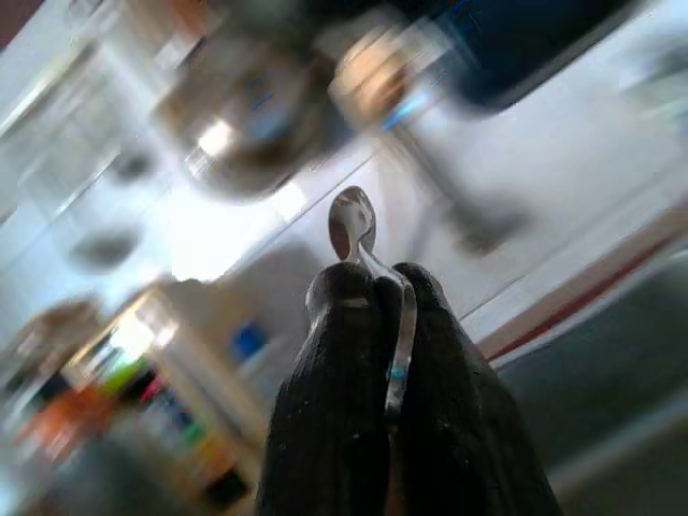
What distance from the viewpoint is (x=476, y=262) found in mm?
537

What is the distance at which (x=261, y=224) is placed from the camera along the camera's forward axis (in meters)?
0.589

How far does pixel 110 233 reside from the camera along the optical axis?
0.625m

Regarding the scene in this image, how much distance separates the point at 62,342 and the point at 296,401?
0.529 metres

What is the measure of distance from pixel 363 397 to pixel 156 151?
0.620 meters

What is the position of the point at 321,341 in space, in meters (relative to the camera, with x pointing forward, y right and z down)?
(0.069, -0.004, 0.013)

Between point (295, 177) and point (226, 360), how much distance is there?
0.840ft

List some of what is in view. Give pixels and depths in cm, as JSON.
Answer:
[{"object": "small polished metal spoon", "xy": [407, 323], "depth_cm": 7.2}]

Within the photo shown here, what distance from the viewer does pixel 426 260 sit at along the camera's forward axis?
548 millimetres

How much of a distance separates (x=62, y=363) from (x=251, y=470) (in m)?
0.242

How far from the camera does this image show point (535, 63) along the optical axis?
460mm

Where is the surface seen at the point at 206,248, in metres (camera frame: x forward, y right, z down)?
(0.608, -0.193, -0.011)

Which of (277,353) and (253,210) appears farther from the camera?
(253,210)

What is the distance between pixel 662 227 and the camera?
0.480m

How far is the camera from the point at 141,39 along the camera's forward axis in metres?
0.577

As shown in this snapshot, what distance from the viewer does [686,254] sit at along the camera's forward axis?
1.335 ft

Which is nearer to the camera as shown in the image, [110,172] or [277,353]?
[277,353]

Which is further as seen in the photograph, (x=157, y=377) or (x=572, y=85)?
(x=572, y=85)
